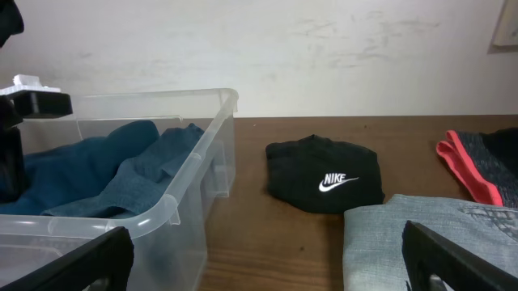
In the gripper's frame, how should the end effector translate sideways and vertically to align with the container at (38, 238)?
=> 0.142 metres left, 0.055 metres down.
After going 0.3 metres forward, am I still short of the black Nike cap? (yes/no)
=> No.
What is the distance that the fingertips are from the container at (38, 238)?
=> 0.162 metres.
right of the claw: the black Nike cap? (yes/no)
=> Yes.
